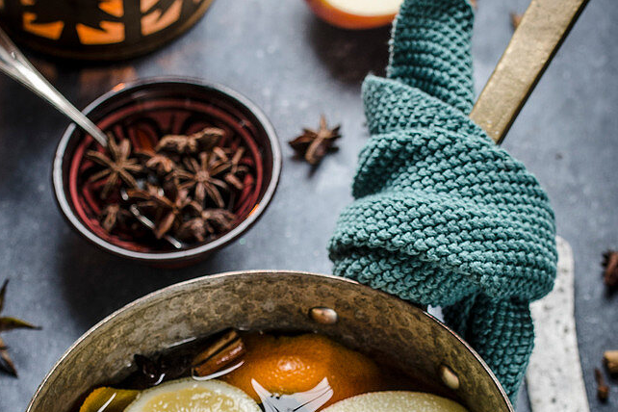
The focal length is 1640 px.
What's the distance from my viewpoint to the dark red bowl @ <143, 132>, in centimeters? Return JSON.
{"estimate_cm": 67.8}
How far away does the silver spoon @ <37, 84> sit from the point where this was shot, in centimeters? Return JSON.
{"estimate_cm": 64.9}
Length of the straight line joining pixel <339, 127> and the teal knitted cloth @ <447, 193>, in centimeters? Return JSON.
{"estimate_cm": 12.9}
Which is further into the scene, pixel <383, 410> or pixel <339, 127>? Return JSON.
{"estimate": "pixel <339, 127>"}
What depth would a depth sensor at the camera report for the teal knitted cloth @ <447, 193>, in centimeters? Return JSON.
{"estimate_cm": 57.2}
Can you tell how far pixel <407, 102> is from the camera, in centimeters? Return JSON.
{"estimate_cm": 59.0}
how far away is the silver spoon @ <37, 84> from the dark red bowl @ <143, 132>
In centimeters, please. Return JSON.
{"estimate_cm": 5.2}
